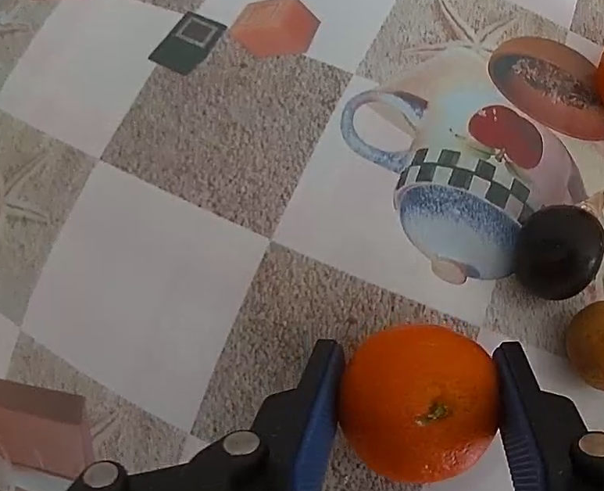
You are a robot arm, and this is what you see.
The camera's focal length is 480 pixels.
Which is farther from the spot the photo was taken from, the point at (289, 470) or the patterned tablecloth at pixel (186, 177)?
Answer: the patterned tablecloth at pixel (186, 177)
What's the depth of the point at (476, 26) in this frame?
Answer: 6.0 inches
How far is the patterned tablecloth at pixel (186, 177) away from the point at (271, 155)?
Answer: 1.1 inches
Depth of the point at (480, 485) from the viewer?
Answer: 4.6 inches
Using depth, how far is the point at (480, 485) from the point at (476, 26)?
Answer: 6.0 inches
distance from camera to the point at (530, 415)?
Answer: 3.1 inches
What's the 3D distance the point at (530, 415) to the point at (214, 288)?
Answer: 3.5 inches
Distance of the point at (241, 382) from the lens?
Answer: 5.1 inches
